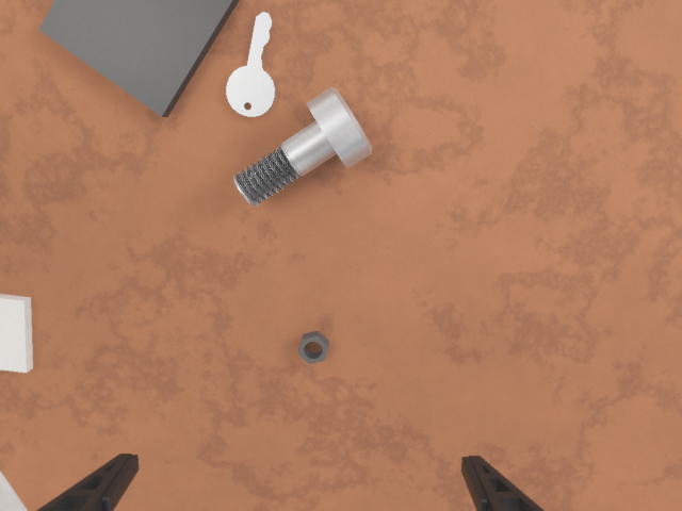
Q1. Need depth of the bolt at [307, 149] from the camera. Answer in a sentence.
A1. Measured from the camera, the bolt at [307, 149] is 23.4 centimetres away.

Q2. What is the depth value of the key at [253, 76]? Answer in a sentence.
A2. In this image, the depth of the key at [253, 76] is roughly 25.0 centimetres.

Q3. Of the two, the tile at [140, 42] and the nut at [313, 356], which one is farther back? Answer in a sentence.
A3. Comparing how far the tile at [140, 42] and the nut at [313, 356] are from the camera, the farther is the nut.

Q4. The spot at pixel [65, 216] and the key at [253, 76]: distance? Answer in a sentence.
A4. A string stretched from the spot at pixel [65, 216] to the key at [253, 76] would measure 13.2 centimetres.

